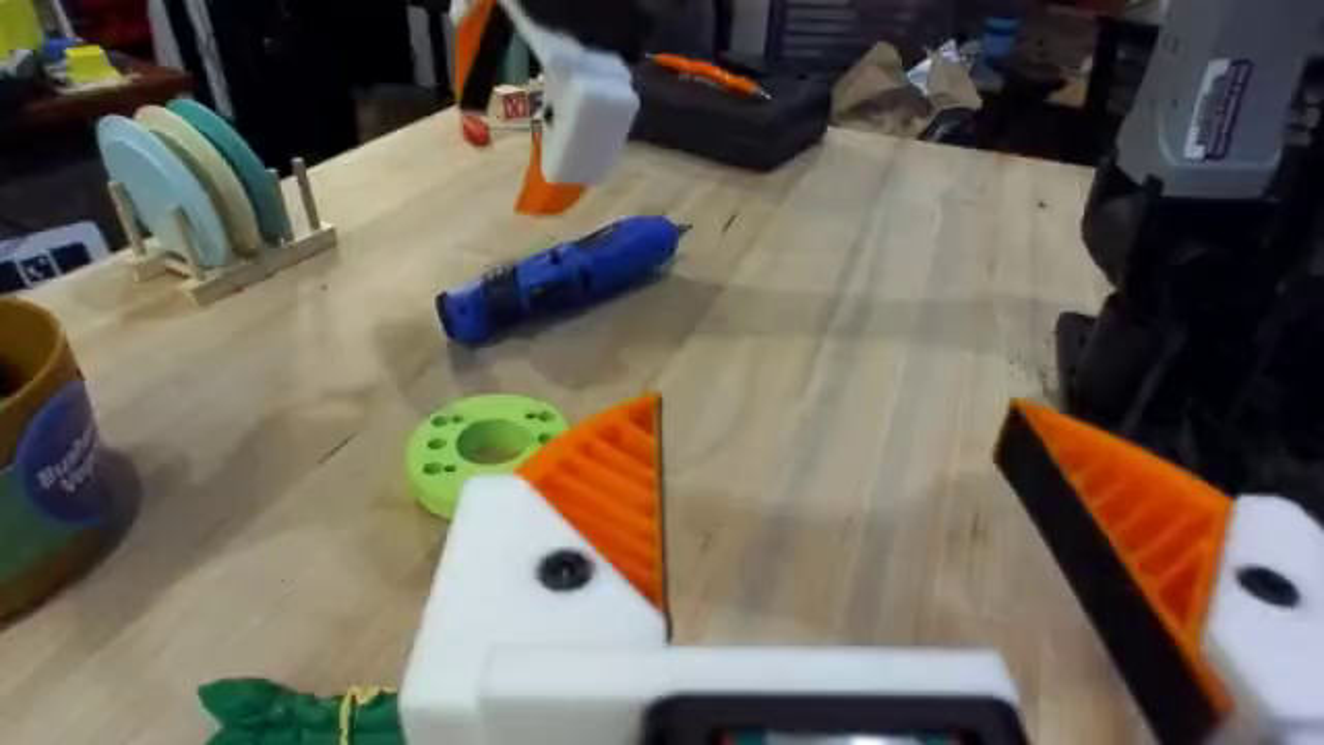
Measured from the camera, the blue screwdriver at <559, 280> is 53cm away.
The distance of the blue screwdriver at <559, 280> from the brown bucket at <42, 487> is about 31cm.
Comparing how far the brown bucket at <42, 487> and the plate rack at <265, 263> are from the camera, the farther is the plate rack.
